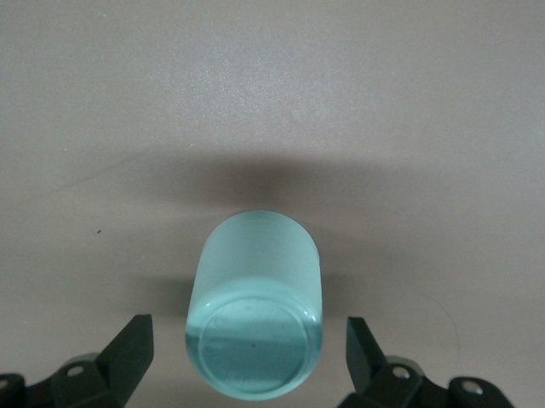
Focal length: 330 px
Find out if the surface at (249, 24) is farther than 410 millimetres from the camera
No.
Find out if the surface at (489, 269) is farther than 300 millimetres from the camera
No.
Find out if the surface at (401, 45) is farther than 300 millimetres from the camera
No.
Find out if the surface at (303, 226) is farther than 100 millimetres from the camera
Yes.
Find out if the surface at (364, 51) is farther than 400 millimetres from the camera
No.
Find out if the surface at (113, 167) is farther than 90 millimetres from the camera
Yes.
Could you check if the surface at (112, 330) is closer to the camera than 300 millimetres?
Yes.
